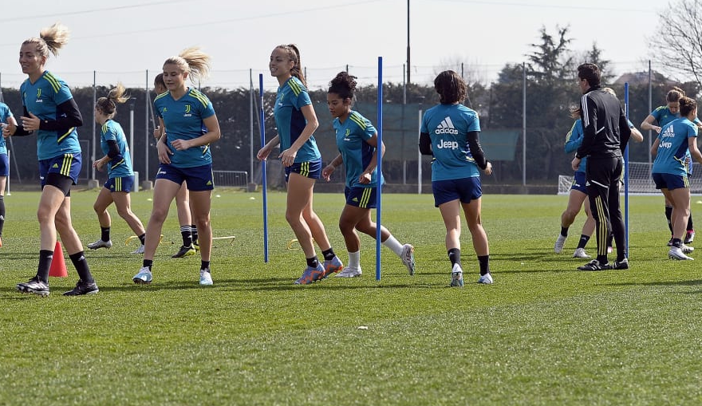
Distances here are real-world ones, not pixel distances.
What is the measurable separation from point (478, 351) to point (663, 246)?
29.5 ft

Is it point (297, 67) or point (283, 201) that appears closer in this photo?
point (297, 67)

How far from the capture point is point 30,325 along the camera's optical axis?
20.2ft

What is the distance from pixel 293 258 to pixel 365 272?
1.63m

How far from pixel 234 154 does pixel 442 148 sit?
43369 mm

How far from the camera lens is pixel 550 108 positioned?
166 ft

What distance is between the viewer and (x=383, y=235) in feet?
31.7

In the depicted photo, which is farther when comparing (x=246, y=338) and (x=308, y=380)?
(x=246, y=338)

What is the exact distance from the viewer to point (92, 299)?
7.49m

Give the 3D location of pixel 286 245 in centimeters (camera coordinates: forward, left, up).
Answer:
(1342, 80, -52)

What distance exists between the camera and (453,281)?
8.62 meters

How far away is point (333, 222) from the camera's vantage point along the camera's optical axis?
1941 centimetres

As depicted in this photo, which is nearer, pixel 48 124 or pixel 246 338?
pixel 246 338

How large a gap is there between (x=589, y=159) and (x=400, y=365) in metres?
5.88

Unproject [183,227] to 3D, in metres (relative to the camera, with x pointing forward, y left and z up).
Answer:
(11.72, 1.82, -0.27)

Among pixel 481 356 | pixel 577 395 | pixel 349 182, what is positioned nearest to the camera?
pixel 577 395

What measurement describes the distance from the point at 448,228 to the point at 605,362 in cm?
374

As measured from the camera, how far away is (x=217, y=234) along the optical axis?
16.0 m

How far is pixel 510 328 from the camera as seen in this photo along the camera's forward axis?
20.6 ft

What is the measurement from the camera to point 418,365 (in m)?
5.01

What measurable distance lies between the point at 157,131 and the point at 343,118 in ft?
6.96

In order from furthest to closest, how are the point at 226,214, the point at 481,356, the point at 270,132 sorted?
1. the point at 270,132
2. the point at 226,214
3. the point at 481,356

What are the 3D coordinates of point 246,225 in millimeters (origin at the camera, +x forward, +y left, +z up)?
(18533, 1802, -384)
